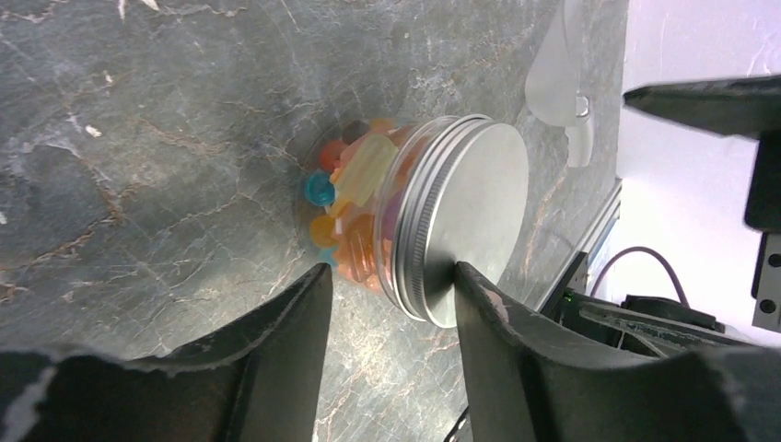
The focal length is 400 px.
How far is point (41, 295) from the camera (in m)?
0.11
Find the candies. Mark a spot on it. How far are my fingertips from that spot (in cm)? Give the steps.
Where the fingertips would meet: pixel (391, 272), depth ≈ 14.9 cm
Candies: pixel (364, 166), depth ≈ 14.7 cm
Ahead = object depth − fingertip depth = 14.7 − 14.9 = -0.2 cm
Right of the fingertips ≈ -1.0 cm
Down from the fingertips ≈ -3.9 cm
Distance = √(ahead² + right² + down²) = √((-0.2)² + (-1.0)² + (-3.9)²) = 4.0 cm
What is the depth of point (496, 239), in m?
0.17
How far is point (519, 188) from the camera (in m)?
0.17
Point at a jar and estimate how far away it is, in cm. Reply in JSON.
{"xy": [368, 262], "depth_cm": 14.1}
